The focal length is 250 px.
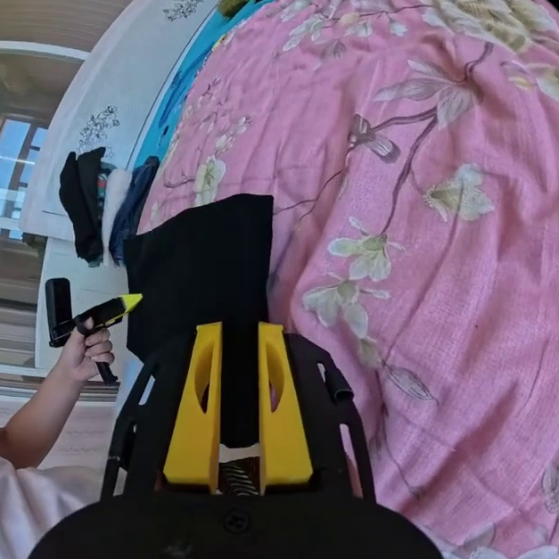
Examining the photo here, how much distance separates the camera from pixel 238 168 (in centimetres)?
29.0

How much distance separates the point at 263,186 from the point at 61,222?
45.66 inches

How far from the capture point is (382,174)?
0.160 meters

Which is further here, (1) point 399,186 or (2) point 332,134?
(2) point 332,134

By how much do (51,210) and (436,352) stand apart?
1.362 metres

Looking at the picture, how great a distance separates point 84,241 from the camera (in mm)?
580

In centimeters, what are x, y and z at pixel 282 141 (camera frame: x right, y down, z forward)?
(0.7, -14.5, 24.7)

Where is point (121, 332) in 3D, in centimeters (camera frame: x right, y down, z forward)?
(-95.6, 29.9, 129.6)

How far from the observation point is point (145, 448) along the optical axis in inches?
2.04

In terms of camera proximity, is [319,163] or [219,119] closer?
[319,163]

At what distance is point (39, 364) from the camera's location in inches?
37.77

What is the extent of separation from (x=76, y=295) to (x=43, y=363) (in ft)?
1.582

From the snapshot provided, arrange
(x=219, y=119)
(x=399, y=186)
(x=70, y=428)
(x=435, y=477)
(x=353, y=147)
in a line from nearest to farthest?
(x=435, y=477)
(x=399, y=186)
(x=353, y=147)
(x=219, y=119)
(x=70, y=428)

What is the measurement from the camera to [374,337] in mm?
136

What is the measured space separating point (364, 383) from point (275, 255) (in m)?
0.127

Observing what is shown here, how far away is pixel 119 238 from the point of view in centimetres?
67.4

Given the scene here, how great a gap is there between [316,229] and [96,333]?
332 millimetres

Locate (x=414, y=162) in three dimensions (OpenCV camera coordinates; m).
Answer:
(0.088, -0.077, 0.145)

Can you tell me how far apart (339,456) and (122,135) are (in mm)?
1363

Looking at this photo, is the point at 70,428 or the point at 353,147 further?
the point at 70,428

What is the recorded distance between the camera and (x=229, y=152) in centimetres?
31.5

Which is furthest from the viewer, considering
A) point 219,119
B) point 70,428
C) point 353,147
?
point 70,428

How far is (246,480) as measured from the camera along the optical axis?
0.352 m
